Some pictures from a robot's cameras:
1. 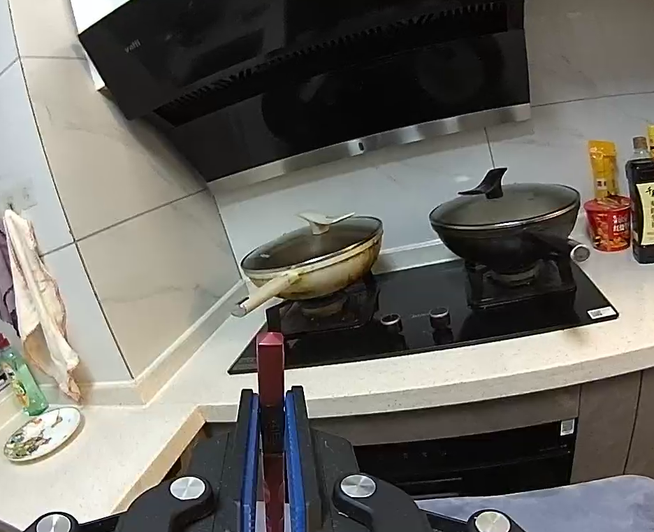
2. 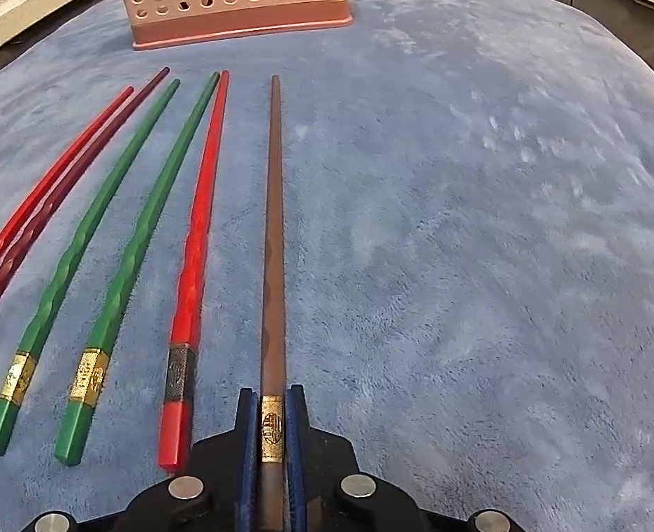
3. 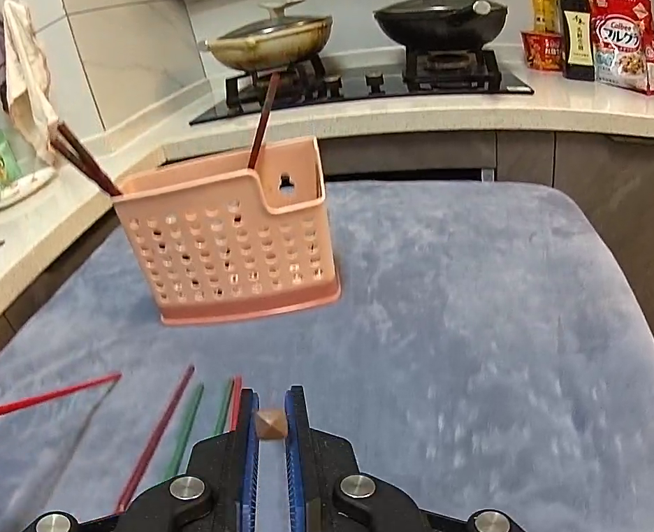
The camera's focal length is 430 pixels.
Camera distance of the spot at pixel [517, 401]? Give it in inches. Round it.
The spot at pixel [517, 401] sits 11 inches from the camera.
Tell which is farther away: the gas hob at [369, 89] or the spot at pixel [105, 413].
Measured from the camera, the farther of the gas hob at [369, 89] and the spot at pixel [105, 413] is the gas hob at [369, 89].
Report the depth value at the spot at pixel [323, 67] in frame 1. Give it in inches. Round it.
Along the camera's viewing axis, the spot at pixel [323, 67] in frame 1 is 36 inches out.
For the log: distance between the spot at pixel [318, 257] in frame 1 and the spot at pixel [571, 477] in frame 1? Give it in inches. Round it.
The estimated distance from the spot at pixel [571, 477] in frame 1 to the spot at pixel [318, 257] in frame 1 is 26 inches.
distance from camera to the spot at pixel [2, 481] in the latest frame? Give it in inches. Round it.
The spot at pixel [2, 481] in the latest frame lies at roughly 10 inches from the camera.
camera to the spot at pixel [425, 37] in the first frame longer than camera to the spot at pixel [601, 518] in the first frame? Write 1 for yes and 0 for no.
1
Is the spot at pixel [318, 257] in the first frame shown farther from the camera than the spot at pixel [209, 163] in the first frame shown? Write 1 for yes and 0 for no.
0
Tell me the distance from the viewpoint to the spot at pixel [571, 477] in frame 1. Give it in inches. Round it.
Along the camera's viewing axis, the spot at pixel [571, 477] in frame 1 is 26 inches out.
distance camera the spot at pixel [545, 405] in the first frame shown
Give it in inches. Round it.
The camera sees the spot at pixel [545, 405] in the first frame shown at a depth of 24 inches.
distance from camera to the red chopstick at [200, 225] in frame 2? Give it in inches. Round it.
Relative to the camera, the red chopstick at [200, 225] in frame 2 sits at a depth of 7 inches.
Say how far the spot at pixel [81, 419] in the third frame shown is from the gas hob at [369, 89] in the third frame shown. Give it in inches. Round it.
The gas hob at [369, 89] in the third frame shown lies at a distance from the spot at pixel [81, 419] in the third frame shown of about 34 inches.
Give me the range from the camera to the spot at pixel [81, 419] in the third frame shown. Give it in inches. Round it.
The spot at pixel [81, 419] in the third frame shown sits 13 inches from the camera.
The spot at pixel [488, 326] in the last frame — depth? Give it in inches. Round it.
The spot at pixel [488, 326] in the last frame lies at roughly 14 inches from the camera.
